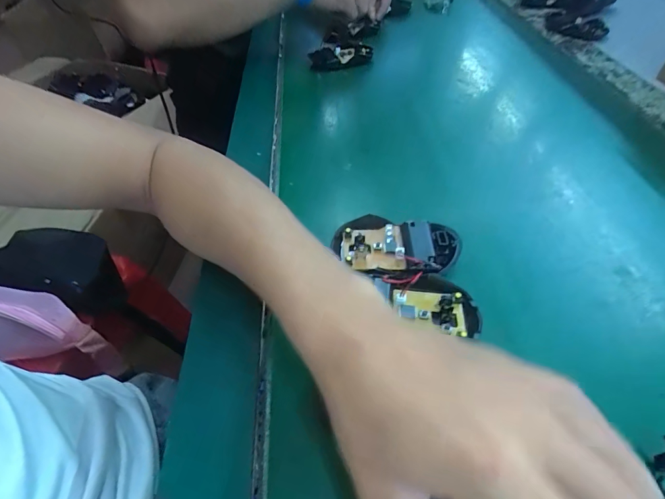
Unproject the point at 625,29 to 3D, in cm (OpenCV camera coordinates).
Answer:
(54.0, -40.7, 69.0)

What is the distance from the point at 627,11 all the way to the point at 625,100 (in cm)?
37.0

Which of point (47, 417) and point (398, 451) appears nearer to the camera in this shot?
point (398, 451)

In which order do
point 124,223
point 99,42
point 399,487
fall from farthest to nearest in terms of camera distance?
point 99,42, point 124,223, point 399,487

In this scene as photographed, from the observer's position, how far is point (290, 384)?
24.0cm

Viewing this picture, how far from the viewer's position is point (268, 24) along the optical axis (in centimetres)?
67.1

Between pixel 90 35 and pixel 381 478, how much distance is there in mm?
1926

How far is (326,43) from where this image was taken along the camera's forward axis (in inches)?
23.18

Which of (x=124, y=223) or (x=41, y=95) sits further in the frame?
(x=124, y=223)

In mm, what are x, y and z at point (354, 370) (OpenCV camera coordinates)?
(9, 49, 151)

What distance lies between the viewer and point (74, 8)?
57.52 inches

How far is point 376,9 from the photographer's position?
719mm

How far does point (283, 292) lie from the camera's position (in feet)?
0.588

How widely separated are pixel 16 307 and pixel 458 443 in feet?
2.069

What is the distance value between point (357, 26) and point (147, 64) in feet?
3.903

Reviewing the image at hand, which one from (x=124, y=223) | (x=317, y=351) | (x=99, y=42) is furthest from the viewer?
(x=99, y=42)

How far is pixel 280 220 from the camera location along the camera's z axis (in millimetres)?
216

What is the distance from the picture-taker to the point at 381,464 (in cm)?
13.7

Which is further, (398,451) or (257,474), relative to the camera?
(257,474)

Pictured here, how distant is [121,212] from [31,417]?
0.760 meters

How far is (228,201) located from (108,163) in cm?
8.6

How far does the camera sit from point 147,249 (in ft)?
3.199

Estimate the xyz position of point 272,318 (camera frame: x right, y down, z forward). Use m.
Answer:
(-0.041, 0.047, 0.256)
